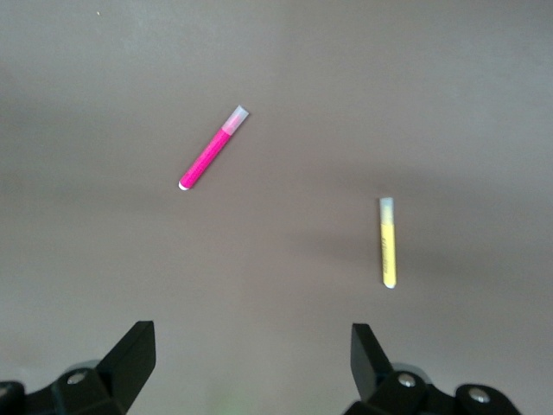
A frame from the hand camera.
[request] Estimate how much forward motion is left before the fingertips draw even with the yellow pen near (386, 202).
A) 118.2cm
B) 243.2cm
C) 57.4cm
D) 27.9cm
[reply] D
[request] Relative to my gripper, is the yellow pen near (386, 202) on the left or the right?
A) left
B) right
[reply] B
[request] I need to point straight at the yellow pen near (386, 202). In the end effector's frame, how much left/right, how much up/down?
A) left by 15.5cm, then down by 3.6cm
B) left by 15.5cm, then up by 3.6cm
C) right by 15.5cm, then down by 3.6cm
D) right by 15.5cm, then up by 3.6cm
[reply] D
